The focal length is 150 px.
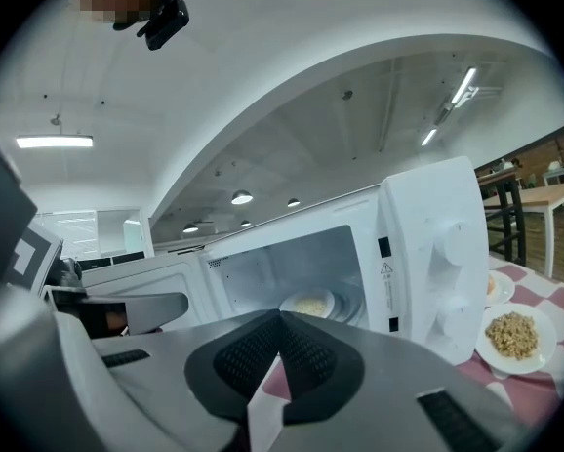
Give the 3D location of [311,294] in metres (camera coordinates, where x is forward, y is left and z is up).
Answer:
(0.338, -0.074, -0.167)

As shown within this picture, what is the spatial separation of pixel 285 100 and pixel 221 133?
2.123 ft

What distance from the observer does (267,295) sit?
441 millimetres

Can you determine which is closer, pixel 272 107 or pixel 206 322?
pixel 206 322

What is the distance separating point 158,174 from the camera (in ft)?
6.427

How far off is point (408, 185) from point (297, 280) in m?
0.437

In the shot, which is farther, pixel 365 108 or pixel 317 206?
pixel 365 108

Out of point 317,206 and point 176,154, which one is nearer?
point 317,206

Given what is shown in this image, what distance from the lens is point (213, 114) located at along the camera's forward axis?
4.070 feet

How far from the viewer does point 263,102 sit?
3.371ft

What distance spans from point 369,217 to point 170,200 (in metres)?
2.711

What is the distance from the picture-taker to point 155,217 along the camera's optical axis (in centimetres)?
237.2

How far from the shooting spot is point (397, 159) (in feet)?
9.254

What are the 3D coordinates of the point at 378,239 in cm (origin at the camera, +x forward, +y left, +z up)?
(14.9, -10.8, -1.4)

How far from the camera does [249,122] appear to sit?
119.8 cm

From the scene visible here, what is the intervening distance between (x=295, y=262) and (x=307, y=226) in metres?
0.314

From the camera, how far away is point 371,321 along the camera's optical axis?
0.154 m
